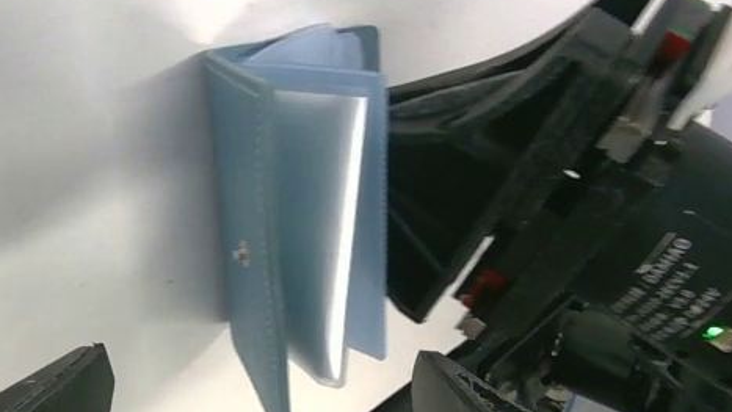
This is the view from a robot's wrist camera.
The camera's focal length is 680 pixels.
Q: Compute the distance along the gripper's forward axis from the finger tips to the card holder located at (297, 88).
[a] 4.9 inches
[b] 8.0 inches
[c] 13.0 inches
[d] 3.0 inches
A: [d]
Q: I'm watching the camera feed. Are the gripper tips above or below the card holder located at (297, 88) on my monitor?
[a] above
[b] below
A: [b]
